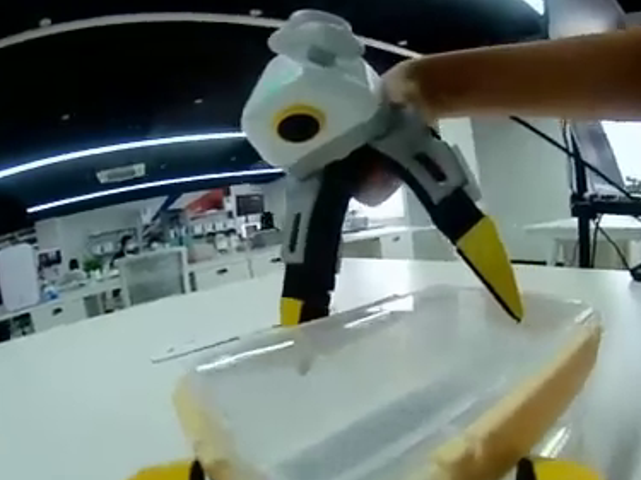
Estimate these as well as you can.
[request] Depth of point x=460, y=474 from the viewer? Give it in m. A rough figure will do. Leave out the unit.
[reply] 0.07
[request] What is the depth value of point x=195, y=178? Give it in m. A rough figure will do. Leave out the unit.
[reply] 6.04
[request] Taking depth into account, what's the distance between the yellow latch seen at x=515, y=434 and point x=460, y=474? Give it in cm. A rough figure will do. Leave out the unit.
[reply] 3
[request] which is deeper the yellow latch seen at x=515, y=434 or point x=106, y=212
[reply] point x=106, y=212
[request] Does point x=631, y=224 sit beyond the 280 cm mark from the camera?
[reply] no
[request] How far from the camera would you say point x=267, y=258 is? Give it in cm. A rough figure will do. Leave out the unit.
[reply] 264
